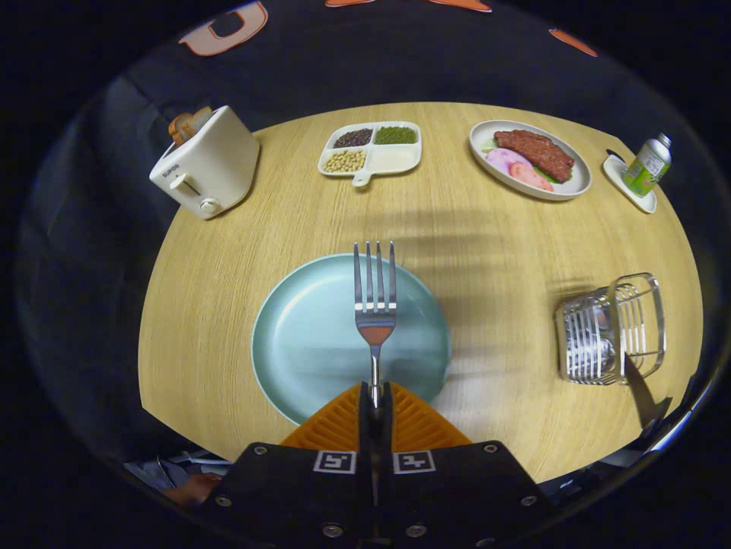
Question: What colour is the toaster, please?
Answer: Cream or off-white.

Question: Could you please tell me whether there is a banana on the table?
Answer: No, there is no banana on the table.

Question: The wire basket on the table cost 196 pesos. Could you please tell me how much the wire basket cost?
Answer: The wire basket cost 196 pesos.

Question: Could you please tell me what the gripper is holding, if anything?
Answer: The gripper is holding a metal fork.

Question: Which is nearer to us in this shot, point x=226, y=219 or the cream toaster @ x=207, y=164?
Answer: cream toaster @ x=207, y=164

